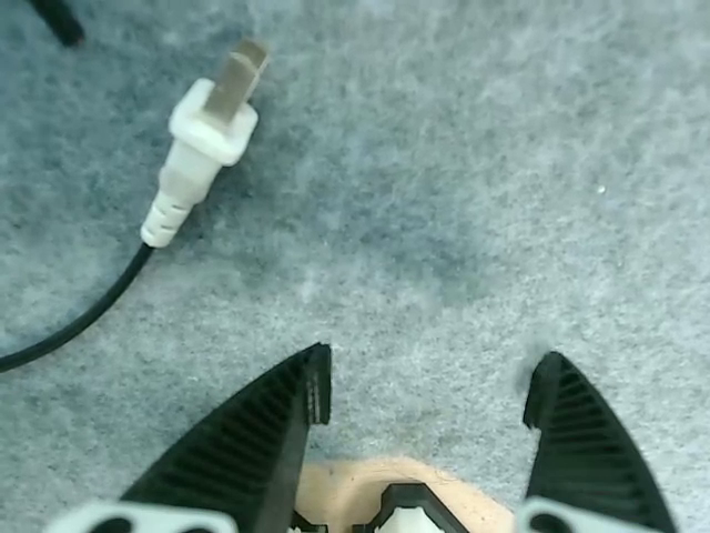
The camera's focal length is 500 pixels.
Does pixel <621, 391> sit beyond the 100 millimeters mark from the camera? -> Yes
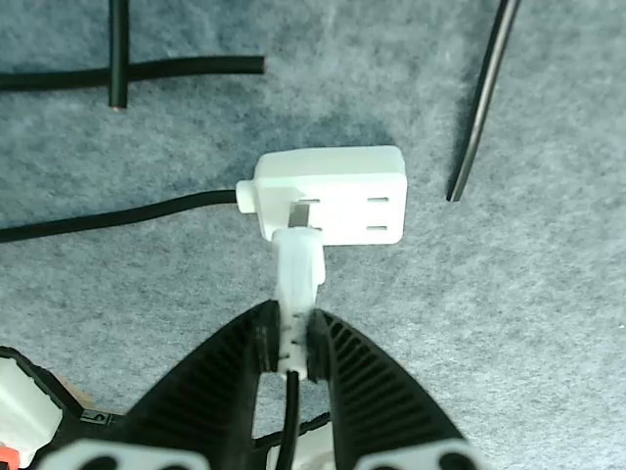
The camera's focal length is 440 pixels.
Does pixel <421, 113> sit beyond the 100 millimeters mark from the camera? -> Yes
